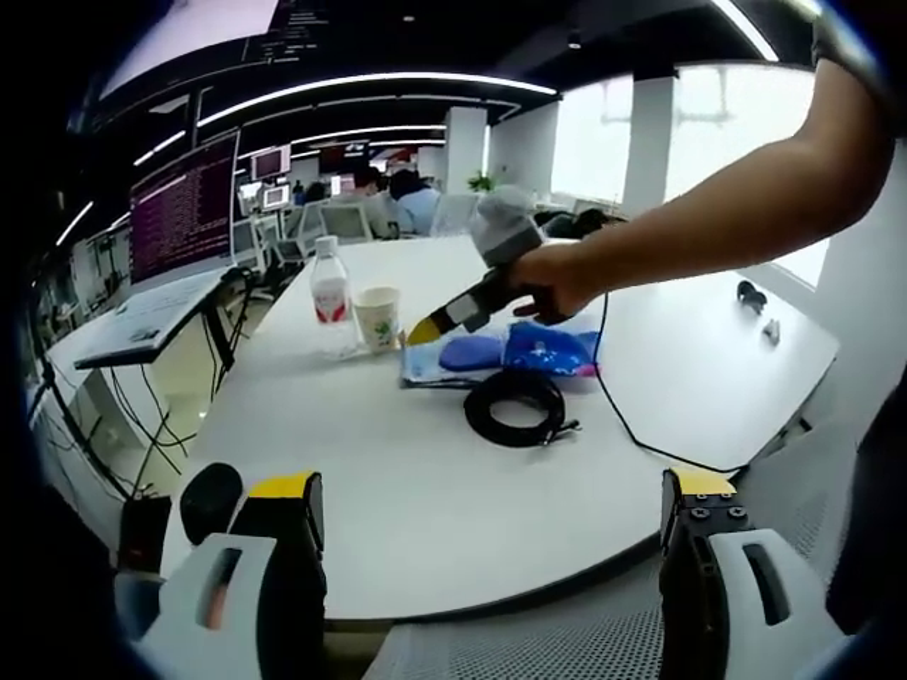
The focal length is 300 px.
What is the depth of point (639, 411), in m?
0.349
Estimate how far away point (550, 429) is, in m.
0.307
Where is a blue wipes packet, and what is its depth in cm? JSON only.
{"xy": [499, 352], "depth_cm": 43.1}
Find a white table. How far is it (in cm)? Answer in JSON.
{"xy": [425, 496], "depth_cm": 24.4}
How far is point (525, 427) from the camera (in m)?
0.323
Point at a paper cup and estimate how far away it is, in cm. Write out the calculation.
Location: (377, 316)
Endpoints: (357, 319), (396, 319)
Span in pixels = 396 - 357 = 39 px
Actual span ≈ 5.5 cm
Distance = focal length × actual span / span in pixels = 300 × 5.5 / 39 = 42.3 cm
